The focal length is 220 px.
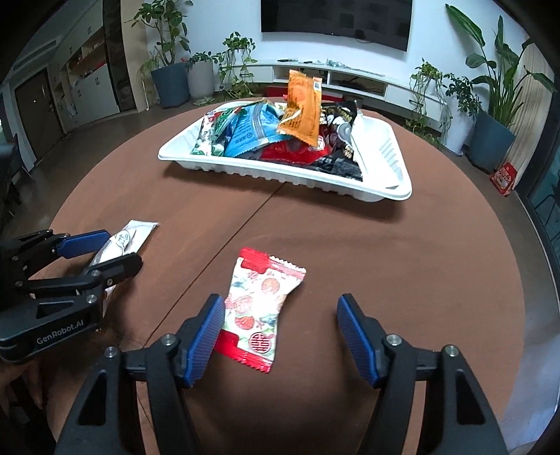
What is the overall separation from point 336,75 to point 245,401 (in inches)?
87.85

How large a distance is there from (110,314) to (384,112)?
229.5 centimetres

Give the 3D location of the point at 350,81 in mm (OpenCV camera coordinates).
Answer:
(654, -1499, 1504)

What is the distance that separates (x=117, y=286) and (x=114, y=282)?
0.134ft

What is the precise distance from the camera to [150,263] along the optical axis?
6.11 inches

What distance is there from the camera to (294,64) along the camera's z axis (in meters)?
1.446

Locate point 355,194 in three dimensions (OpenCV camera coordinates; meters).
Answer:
(0.072, -0.045, 0.192)

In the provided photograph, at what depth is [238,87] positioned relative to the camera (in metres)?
1.672

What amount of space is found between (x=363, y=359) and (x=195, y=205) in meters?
0.187

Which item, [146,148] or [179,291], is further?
[146,148]

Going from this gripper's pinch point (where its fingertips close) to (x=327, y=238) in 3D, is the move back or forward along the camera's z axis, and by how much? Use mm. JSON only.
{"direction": "forward", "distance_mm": 42}

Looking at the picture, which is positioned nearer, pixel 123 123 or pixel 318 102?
pixel 318 102

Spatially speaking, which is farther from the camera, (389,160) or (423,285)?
(389,160)

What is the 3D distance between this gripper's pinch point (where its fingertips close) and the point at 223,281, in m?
0.046

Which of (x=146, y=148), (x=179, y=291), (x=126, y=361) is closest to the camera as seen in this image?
(x=126, y=361)

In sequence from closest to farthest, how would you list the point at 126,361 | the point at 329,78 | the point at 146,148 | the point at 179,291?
1. the point at 126,361
2. the point at 179,291
3. the point at 146,148
4. the point at 329,78

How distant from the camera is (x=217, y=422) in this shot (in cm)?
8.9

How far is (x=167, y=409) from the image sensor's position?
0.134 ft

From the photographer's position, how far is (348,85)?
1.541m

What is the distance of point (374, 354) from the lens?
68 millimetres

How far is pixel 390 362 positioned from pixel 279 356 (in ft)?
0.241

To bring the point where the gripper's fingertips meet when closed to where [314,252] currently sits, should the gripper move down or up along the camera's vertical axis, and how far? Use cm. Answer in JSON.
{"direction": "up", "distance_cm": 2.9}

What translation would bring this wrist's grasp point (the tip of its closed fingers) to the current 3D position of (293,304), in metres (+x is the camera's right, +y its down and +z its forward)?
(0.008, 0.005, 0.010)

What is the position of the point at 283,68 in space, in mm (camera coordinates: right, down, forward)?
(29, -1673, 1559)

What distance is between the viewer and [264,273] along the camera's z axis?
5.33 inches

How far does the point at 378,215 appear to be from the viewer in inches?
7.44

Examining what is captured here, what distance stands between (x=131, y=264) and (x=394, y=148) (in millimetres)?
304
